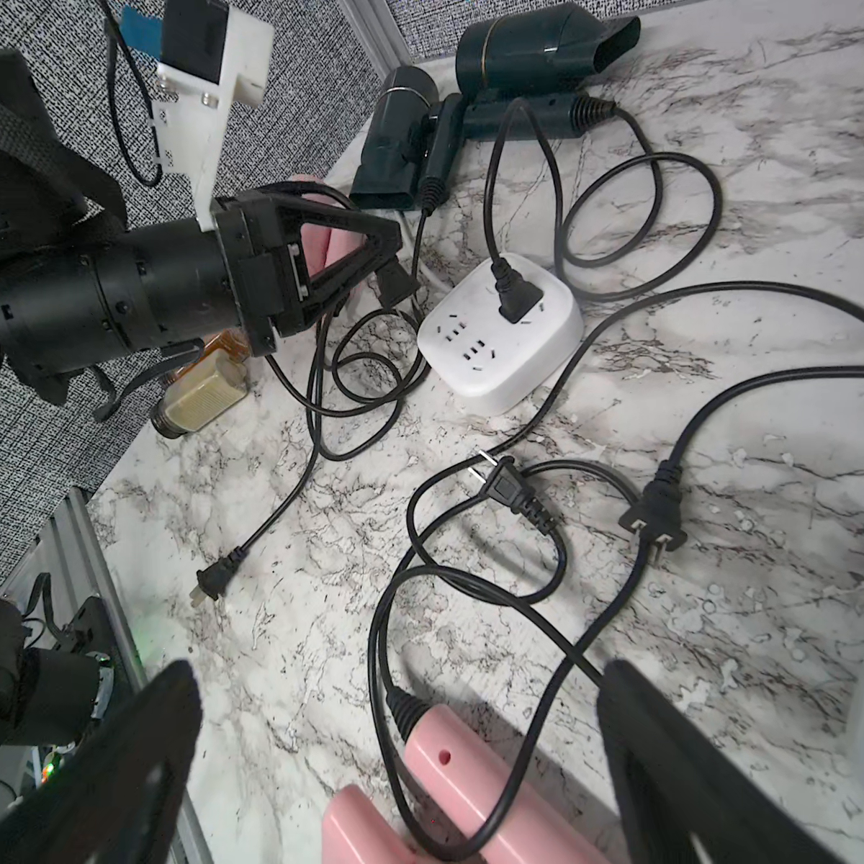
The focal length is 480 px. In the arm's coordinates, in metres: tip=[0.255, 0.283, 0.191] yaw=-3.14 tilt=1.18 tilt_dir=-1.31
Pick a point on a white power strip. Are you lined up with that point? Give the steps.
White power strip: pixel (493, 358)
Where the gripper would land if it went straight down: (613, 762)
Gap right in the picture: about -0.018 m
Gap up in the picture: about 0.209 m
Picture right, in the arm's axes = (cos(yaw), sin(yaw)) = (cos(-3.14), sin(-3.14)) = (-1.000, -0.002)
Picture up, in the arm's axes = (-sin(yaw), cos(yaw)) = (0.002, -1.000)
Move = gap right * picture right + gap up * picture up = -0.018 * (-1.000, -0.002) + 0.209 * (0.002, -1.000) = (0.018, -0.209) m
New position = tip + move = (0.255, 0.283) + (0.018, -0.209) = (0.273, 0.074) m
Length of the move = sqrt(0.018^2 + (-0.209)^2) = 0.210 m
Lined up (within 0.02 m)? 0.210 >= 0.02, so no
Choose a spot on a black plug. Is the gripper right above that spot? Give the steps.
Black plug: pixel (522, 295)
Where the gripper would land if it went straight down: (613, 762)
Gap right in the picture: about 0.011 m (measured in the arm's xy plane; from this camera angle, the point appears left of the landing spot)
Gap up in the picture: about 0.237 m
Picture right, in the arm's axes = (cos(yaw), sin(yaw)) = (cos(-3.14), sin(-3.14)) = (-1.000, -0.002)
Picture up, in the arm's axes = (-sin(yaw), cos(yaw)) = (0.002, -1.000)
Move = gap right * picture right + gap up * picture up = 0.011 * (-1.000, -0.002) + 0.237 * (0.002, -1.000) = (-0.011, -0.237) m
New position = tip + move = (0.255, 0.283) + (-0.011, -0.237) = (0.244, 0.046) m
Length of the move = sqrt((-0.011)^2 + (-0.237)^2) = 0.237 m
Lined up (within 0.02 m)? 0.237 >= 0.02, so no
